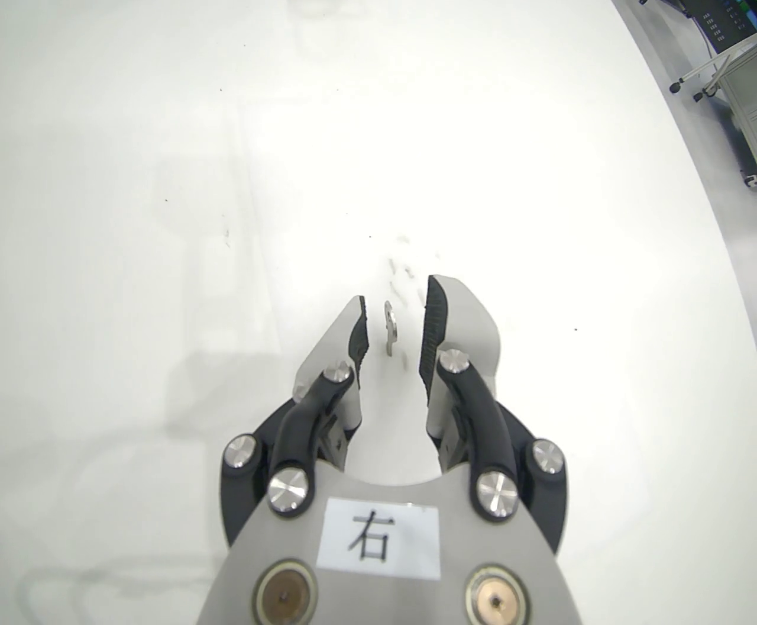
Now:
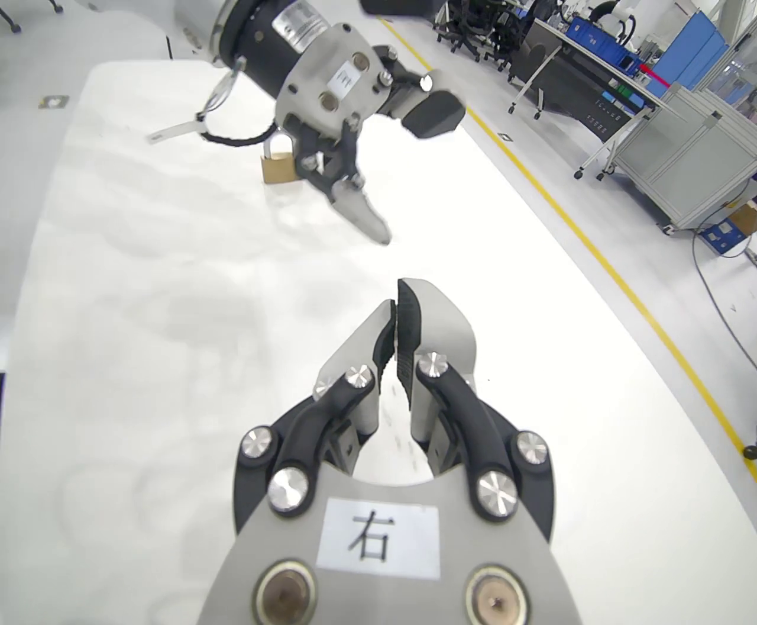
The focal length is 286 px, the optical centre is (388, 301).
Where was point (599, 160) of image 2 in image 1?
[702, 76]
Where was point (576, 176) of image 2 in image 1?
[672, 89]
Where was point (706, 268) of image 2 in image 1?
out of view
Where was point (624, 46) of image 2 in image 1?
out of view
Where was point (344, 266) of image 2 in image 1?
[402, 135]
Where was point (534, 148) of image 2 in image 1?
[633, 41]
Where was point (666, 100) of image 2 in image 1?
out of view
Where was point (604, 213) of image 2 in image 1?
[691, 143]
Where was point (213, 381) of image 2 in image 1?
[189, 291]
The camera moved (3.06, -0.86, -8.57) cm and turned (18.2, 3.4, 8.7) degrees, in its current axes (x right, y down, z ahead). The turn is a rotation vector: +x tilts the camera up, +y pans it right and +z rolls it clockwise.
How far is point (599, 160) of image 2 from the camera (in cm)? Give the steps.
Same point in image 1: (702, 76)
Lens distortion: too large to triangulate
Depth by eye ≈ 279.6 cm
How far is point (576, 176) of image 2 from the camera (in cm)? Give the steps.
Same point in image 1: (672, 89)
Lens distortion: too large to triangulate
Depth by eye ≈ 239.4 cm
